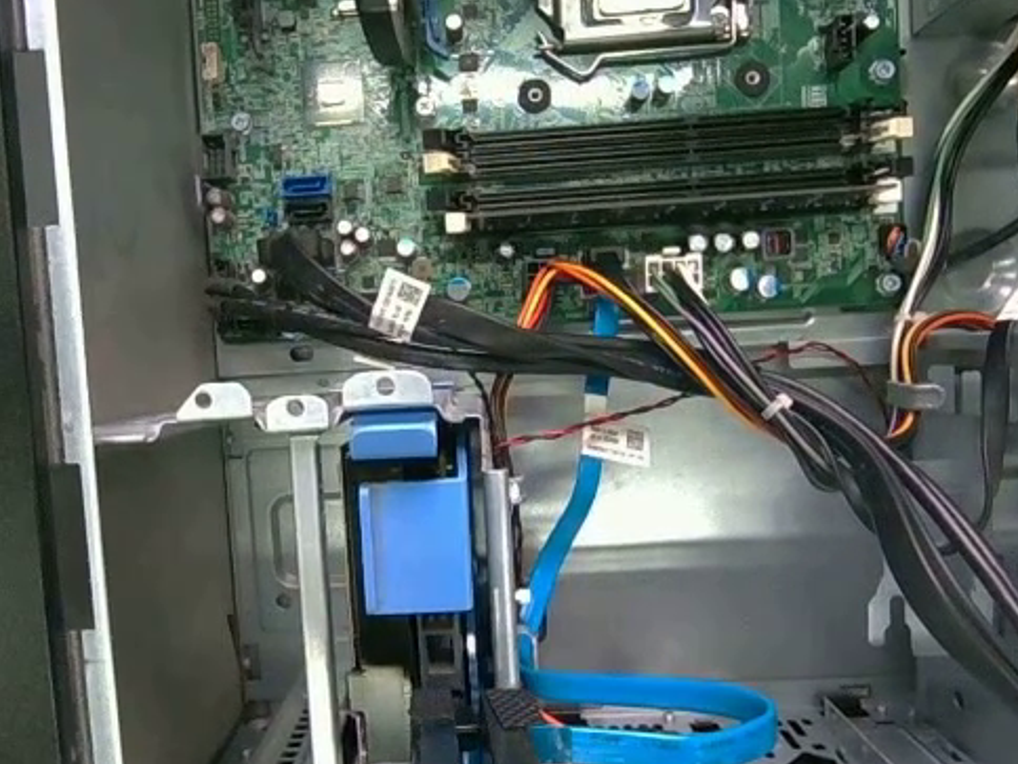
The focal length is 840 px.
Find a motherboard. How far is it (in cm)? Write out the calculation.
Position in the image: (465, 89)
Edge pixels: (200, 104), (903, 104)
Size in pixels = 903 - 200 = 703 px
Actual size: about 24.3 cm
Distance = focal length * actual size / size in pixels = 840 * 24.3 / 703 = 29.0 cm
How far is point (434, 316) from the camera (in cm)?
23.3
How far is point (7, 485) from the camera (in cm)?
15.2
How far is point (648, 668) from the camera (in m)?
0.32
